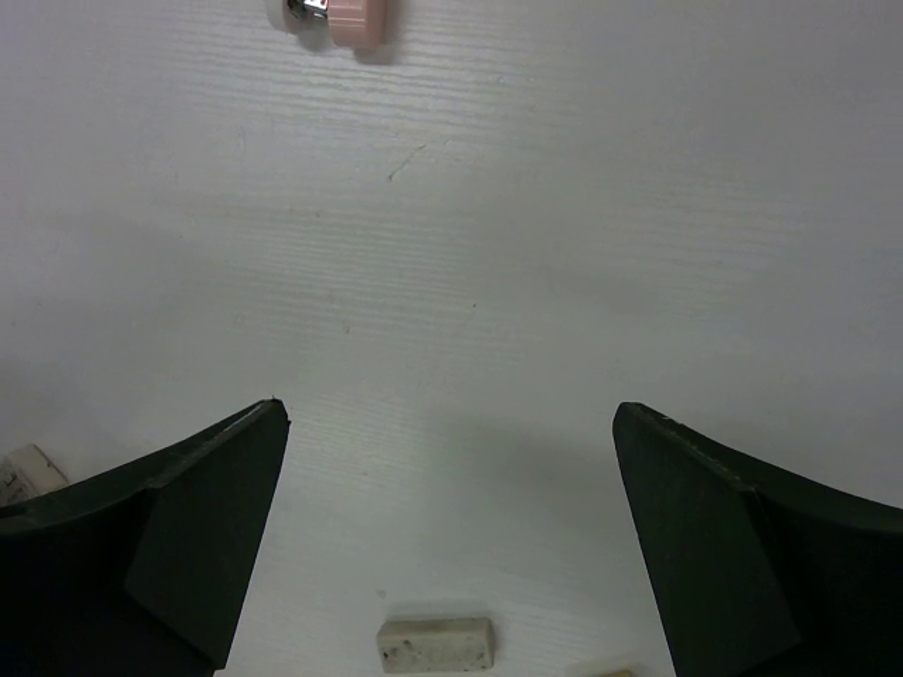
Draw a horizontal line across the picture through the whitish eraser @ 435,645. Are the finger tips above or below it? above
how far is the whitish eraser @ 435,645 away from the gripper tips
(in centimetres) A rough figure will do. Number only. 16
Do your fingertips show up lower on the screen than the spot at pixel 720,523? no
